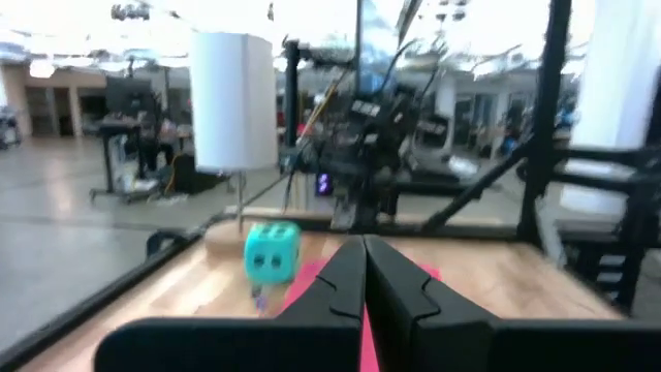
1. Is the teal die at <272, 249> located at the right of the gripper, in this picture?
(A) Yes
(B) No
(B) No
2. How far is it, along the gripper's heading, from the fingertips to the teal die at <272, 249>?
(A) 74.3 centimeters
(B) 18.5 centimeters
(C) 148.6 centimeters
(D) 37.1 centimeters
(D) 37.1 centimeters
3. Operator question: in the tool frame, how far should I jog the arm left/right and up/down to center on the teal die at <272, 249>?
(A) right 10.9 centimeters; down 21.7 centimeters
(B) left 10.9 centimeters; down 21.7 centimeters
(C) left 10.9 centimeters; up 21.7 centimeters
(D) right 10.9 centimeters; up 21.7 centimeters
(B) left 10.9 centimeters; down 21.7 centimeters
